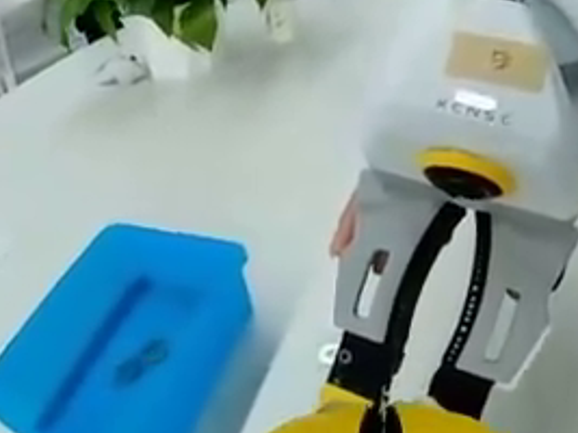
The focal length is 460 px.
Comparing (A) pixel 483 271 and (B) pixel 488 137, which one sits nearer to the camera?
(B) pixel 488 137

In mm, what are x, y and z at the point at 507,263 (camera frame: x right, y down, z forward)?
(78, 17, 150)

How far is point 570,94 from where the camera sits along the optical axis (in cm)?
10.2

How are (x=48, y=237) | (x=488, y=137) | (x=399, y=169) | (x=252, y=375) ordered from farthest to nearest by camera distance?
(x=48, y=237) → (x=252, y=375) → (x=399, y=169) → (x=488, y=137)

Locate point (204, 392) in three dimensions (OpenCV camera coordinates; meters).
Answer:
(-0.052, 0.102, 0.251)

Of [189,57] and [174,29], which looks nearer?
[174,29]

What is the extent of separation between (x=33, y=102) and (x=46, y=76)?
8.31 inches

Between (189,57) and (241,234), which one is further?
(189,57)

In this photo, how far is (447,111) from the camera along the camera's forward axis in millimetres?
104

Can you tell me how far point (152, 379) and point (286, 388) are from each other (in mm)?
87

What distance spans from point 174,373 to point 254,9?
111.0 centimetres

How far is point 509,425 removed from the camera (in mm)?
205

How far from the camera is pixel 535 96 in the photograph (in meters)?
0.097

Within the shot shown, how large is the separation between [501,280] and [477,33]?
8.9 centimetres

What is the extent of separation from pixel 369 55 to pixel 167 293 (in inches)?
21.11

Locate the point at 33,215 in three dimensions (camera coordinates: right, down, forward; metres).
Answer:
(-0.291, 0.002, 0.458)

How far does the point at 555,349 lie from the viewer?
23.3cm

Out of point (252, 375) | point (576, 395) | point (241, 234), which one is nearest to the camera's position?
point (576, 395)

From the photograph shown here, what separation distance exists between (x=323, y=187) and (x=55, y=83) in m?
0.792

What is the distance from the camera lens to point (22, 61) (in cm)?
208.5

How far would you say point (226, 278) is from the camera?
265mm

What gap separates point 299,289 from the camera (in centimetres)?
31.8

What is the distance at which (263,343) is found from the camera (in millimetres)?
284
